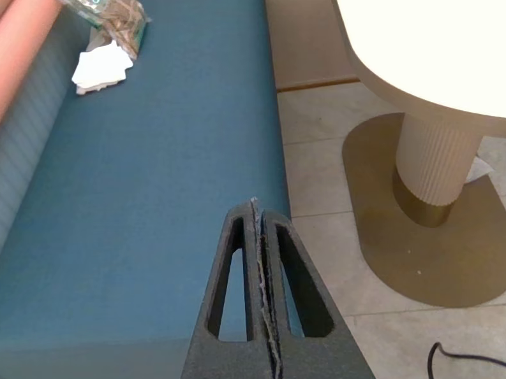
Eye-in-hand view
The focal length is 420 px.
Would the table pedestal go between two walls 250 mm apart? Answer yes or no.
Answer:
no
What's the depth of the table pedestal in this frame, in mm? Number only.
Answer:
1079
